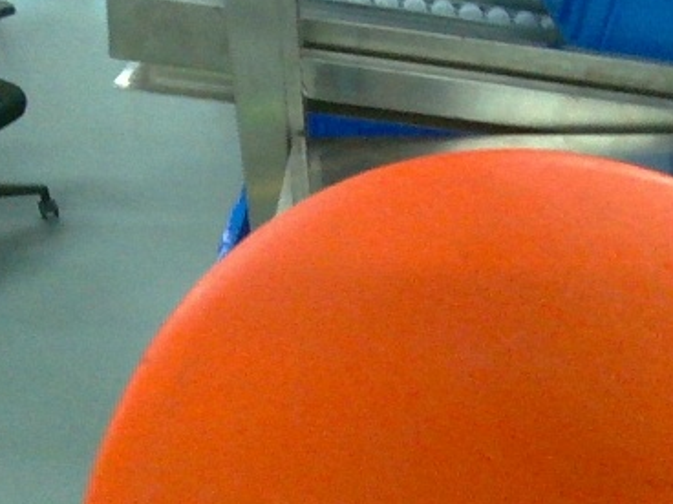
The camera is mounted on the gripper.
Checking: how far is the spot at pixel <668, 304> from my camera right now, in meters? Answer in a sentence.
In camera coordinates, the spot at pixel <668, 304> has a depth of 0.067 meters.

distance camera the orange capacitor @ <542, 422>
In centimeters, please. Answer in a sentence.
Relative to the camera, the orange capacitor @ <542, 422> sits at a depth of 6.2 centimeters.

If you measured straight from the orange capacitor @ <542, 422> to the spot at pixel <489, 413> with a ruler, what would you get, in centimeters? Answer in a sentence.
The segment joining the orange capacitor @ <542, 422> and the spot at pixel <489, 413> has a length of 0.4 centimeters.

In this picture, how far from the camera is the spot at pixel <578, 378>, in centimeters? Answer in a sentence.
The spot at pixel <578, 378> appears at a camera distance of 6.3 centimeters.

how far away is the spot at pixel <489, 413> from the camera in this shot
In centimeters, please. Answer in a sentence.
The spot at pixel <489, 413> is at a depth of 6.2 centimeters.

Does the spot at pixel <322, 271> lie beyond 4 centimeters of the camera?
yes

